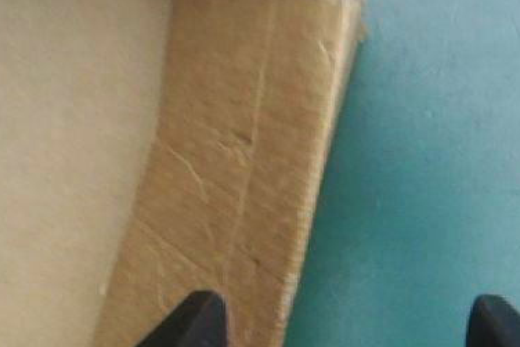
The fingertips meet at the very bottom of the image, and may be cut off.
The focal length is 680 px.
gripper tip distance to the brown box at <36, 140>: 19.9 centimeters
